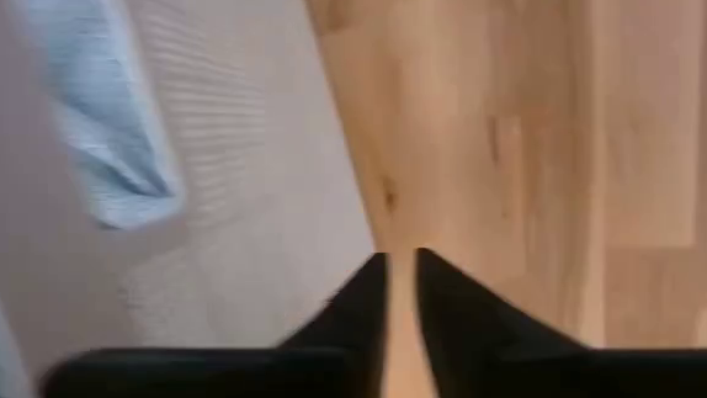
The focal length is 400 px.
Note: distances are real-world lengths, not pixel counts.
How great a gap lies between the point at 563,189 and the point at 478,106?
70mm

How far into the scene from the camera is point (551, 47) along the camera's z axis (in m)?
0.219

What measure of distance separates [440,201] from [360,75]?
0.316 ft

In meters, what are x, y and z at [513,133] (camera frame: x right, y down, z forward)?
(0.095, -0.039, 0.234)

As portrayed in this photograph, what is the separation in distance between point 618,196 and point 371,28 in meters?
0.178

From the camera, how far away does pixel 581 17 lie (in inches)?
8.31

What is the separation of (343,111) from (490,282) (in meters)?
0.148

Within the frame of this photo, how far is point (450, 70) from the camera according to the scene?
0.786 ft

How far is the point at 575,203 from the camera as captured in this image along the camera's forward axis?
0.751 feet

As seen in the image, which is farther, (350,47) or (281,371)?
(350,47)

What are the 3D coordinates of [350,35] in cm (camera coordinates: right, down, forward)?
(-0.2, -10.5, 25.6)

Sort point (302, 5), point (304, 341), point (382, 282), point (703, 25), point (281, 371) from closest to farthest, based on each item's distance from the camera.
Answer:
1. point (281, 371)
2. point (304, 341)
3. point (382, 282)
4. point (703, 25)
5. point (302, 5)

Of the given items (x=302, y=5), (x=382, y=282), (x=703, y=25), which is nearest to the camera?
(x=382, y=282)

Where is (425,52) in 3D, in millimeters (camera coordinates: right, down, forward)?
(44, -90, 242)

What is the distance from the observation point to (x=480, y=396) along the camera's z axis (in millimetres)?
61

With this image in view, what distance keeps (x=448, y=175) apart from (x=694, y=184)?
13.1 centimetres

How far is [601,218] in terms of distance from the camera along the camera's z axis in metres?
0.225

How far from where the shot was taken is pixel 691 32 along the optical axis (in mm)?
196

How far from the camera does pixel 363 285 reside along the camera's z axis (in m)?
0.082

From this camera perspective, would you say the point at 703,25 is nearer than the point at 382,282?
No

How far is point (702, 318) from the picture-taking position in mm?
216

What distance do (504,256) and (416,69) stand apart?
12.9 cm

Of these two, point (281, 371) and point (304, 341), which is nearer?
point (281, 371)
